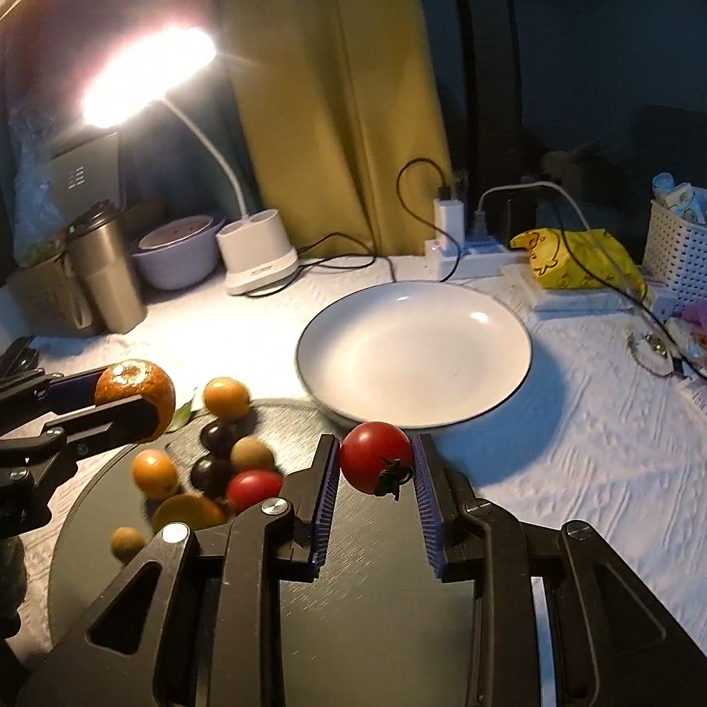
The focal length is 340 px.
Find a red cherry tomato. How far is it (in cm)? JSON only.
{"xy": [377, 450], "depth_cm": 11.0}
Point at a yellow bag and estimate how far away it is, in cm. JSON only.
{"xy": [556, 271], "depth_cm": 28.4}
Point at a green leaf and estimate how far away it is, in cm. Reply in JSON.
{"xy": [181, 418], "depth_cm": 23.6}
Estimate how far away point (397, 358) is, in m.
0.27
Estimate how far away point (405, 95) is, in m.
0.28
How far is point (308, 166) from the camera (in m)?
0.37
